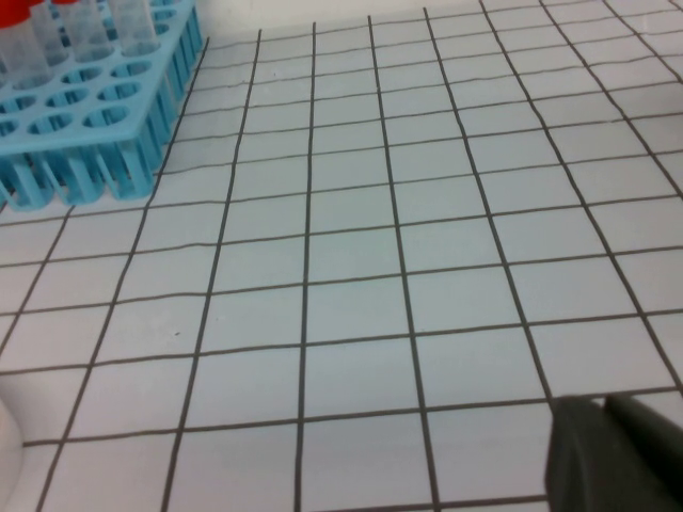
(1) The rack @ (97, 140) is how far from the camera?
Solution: 33.9 centimetres
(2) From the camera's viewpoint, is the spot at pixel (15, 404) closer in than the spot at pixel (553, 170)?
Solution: Yes
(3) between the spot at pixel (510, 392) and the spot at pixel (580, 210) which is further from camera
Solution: The spot at pixel (580, 210)
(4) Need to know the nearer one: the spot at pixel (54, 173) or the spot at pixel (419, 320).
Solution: The spot at pixel (419, 320)
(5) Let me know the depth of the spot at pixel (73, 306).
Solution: 31.7 centimetres
